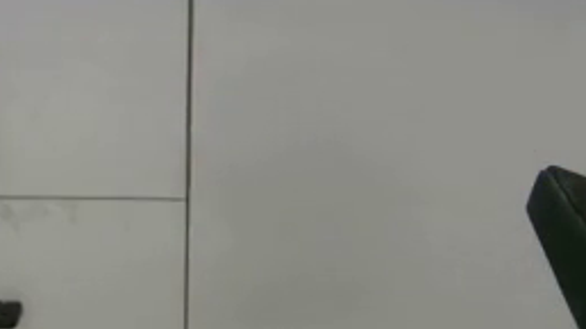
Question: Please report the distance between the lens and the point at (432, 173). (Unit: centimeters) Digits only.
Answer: 55.7

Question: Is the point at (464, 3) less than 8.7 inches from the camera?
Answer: No

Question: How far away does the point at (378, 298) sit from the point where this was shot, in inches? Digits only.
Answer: 24.4

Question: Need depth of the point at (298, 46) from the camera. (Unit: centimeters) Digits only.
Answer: 49.1

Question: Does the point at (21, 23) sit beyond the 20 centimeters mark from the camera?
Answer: Yes

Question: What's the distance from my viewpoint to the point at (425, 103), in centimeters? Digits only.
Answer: 52.4

